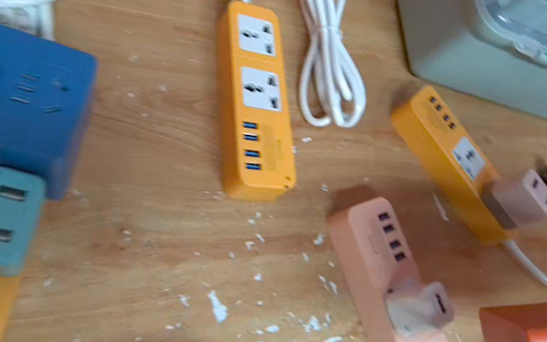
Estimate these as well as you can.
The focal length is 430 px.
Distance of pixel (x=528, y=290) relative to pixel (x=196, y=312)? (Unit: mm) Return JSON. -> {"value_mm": 355}
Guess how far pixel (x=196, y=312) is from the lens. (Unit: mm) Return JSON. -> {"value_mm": 296}
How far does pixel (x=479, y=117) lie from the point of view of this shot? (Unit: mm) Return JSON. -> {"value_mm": 534}
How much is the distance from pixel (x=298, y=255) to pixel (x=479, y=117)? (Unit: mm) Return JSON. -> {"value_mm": 317}
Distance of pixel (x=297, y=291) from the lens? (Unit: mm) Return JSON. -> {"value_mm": 340}
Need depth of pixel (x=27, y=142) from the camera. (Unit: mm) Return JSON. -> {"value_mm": 190}
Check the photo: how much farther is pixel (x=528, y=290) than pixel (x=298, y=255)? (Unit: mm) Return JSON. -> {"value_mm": 121}
